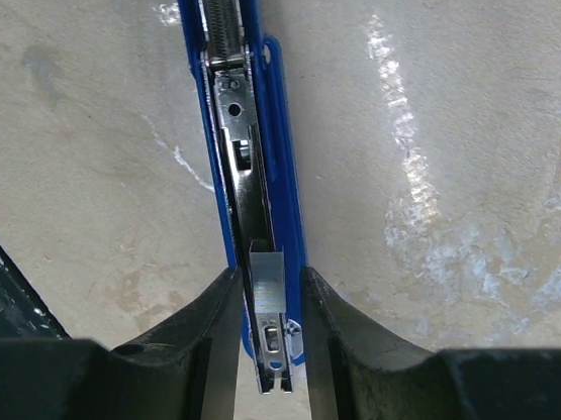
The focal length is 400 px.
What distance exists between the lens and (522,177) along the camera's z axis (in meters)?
0.16

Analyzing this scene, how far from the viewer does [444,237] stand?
0.17m

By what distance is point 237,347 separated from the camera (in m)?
0.12

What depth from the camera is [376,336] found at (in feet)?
0.27

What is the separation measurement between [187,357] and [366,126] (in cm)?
12.1

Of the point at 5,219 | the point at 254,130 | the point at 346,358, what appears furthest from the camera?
the point at 5,219

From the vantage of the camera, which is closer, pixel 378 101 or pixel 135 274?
pixel 378 101

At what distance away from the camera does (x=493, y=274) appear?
0.18m

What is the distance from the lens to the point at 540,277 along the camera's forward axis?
17.9 centimetres

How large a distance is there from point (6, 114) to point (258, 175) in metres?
0.11

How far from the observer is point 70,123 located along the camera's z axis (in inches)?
6.47

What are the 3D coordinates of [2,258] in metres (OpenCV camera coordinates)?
(-0.136, 0.024, 0.190)

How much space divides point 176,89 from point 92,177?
55 millimetres

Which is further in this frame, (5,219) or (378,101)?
(5,219)

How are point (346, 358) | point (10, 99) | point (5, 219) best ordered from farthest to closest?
point (5, 219) → point (10, 99) → point (346, 358)

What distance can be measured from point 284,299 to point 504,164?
10.4 cm

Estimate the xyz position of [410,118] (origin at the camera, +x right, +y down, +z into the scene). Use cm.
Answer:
(5.0, -3.5, 15.6)

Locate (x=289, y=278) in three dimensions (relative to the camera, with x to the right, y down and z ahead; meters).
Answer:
(0.004, 0.028, 0.162)

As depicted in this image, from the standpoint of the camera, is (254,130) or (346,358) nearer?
(346,358)

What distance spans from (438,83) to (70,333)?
0.21m

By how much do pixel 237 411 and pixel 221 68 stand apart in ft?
0.61

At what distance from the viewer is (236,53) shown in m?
0.13

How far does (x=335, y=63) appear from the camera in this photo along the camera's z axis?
0.15 metres
